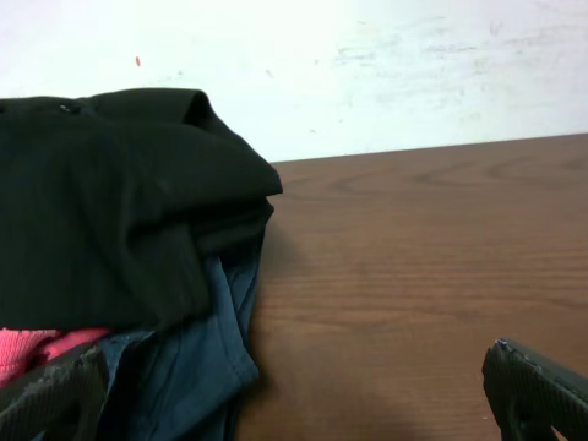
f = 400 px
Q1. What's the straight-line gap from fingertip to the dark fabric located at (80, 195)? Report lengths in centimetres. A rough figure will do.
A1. 16 centimetres.

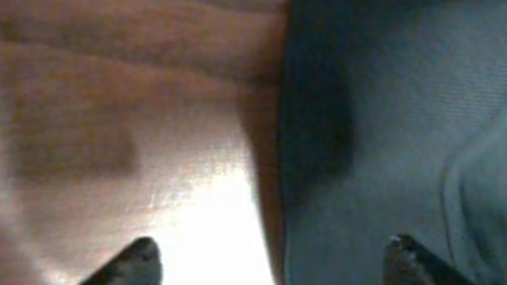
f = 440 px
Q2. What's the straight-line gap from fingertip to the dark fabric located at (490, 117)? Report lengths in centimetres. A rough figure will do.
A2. 8 centimetres.

